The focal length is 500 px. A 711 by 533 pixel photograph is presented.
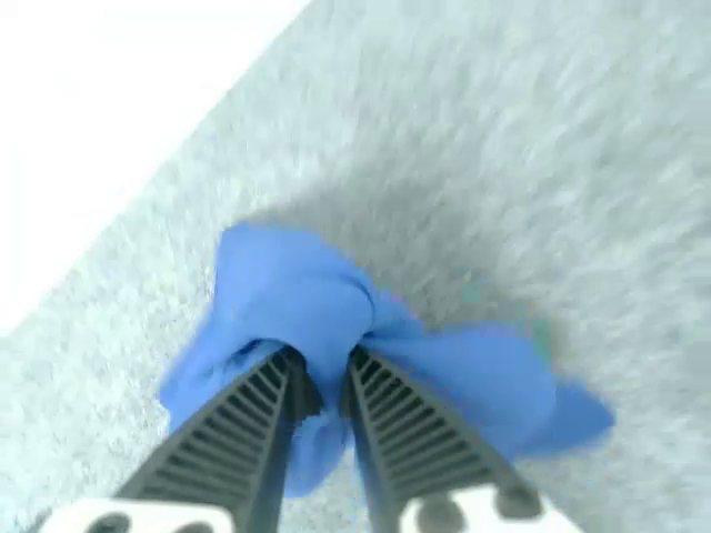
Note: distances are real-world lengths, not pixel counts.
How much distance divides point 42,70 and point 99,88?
3.7 centimetres

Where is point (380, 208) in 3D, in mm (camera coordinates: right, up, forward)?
(19, 43, 363)

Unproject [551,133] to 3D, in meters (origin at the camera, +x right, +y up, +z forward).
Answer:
(0.135, 0.091, 0.343)

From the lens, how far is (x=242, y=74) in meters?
0.429

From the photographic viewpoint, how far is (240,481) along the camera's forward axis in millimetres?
84

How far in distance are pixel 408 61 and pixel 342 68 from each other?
0.053 m

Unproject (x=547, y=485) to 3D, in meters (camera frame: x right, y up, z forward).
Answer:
(0.110, -0.125, 0.289)

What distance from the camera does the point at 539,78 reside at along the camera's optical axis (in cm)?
35.7

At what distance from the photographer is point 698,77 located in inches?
12.81

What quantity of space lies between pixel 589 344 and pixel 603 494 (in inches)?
3.27

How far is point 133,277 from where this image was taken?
408 millimetres

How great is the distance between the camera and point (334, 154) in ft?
1.264

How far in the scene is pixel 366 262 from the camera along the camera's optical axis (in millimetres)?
355

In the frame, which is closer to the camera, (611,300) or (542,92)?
(611,300)

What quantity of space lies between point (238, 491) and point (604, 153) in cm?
32.8

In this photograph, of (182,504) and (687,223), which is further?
(687,223)

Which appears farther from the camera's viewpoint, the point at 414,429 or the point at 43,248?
the point at 43,248

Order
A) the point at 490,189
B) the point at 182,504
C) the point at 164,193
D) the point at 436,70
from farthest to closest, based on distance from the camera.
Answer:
the point at 164,193
the point at 436,70
the point at 490,189
the point at 182,504

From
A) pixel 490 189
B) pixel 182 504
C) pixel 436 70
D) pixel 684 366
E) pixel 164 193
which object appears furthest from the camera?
pixel 164 193

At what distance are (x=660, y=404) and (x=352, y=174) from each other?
24.6 cm

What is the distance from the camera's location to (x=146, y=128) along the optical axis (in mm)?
389

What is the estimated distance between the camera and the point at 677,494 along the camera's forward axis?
27.1cm

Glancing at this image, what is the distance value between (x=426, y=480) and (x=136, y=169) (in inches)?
15.39
